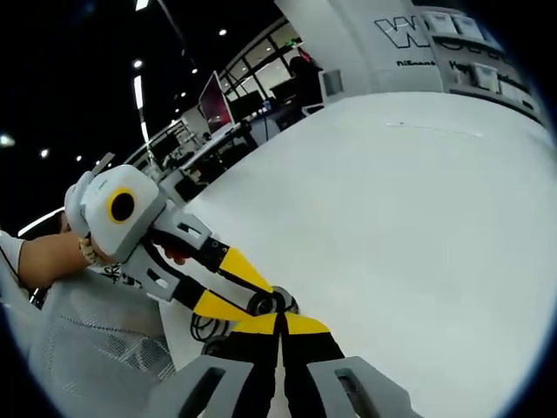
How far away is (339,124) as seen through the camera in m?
0.424

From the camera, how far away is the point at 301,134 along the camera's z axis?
1.635 ft

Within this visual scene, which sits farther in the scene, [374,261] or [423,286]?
[374,261]

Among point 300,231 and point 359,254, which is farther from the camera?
point 300,231

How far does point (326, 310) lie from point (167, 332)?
0.215 metres

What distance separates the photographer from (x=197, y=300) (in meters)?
0.120

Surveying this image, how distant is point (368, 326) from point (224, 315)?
10.6cm

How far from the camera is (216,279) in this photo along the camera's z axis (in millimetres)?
218

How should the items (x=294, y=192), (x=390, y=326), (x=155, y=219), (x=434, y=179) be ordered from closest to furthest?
(x=390, y=326)
(x=155, y=219)
(x=434, y=179)
(x=294, y=192)

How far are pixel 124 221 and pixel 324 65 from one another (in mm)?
1862

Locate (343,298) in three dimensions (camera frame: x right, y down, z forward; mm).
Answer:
(50, 62, 133)

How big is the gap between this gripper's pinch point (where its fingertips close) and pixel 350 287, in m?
0.054

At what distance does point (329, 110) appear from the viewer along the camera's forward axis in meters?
0.615

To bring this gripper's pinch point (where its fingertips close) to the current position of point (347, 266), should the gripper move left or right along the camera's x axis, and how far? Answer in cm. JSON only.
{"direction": "right", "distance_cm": 5.5}

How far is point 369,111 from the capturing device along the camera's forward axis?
0.425m

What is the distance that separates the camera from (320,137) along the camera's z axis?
0.413 metres

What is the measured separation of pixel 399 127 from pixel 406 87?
3.849 feet

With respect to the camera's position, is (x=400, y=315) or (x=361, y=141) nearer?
(x=400, y=315)

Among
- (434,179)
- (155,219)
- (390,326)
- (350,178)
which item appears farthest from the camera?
(350,178)

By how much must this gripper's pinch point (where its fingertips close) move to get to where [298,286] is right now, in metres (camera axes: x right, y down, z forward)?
(0.012, -0.001, 0.035)

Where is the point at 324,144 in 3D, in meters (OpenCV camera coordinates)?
(0.094, -0.166, 0.370)

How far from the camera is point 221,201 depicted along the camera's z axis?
395 mm

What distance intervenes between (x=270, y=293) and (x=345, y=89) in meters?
1.733

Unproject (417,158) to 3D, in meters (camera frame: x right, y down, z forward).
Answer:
(0.194, -0.088, 0.199)

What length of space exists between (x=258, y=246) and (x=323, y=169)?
0.536 feet

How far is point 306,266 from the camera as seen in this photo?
6.82 inches

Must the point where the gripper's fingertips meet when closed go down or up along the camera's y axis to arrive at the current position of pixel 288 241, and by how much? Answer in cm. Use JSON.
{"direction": "up", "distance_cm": 3.8}
